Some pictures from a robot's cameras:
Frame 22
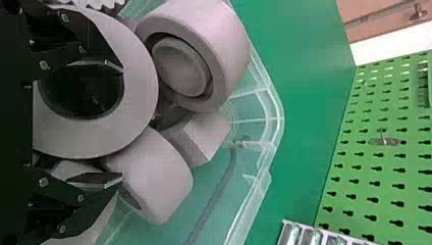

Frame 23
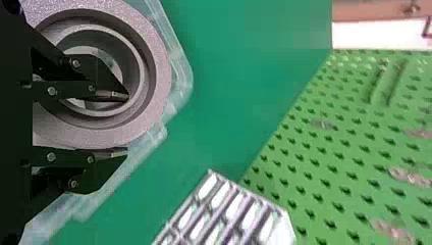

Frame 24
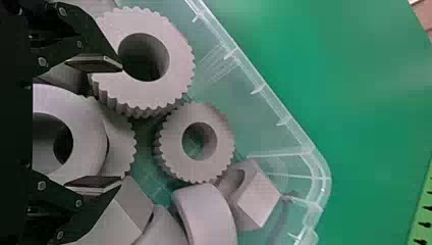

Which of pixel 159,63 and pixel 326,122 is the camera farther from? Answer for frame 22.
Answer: pixel 326,122
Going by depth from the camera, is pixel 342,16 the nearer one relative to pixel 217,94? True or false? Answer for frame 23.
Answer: false
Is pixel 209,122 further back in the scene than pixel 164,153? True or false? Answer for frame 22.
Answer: true
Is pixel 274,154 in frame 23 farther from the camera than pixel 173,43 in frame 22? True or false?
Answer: true
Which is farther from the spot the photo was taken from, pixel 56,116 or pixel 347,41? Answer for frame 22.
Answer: pixel 347,41
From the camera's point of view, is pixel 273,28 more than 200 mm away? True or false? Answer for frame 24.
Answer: true
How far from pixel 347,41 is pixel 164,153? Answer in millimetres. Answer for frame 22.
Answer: 1010
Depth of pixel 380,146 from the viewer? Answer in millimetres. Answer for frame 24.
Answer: 565
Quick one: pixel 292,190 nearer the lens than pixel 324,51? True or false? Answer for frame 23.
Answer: true
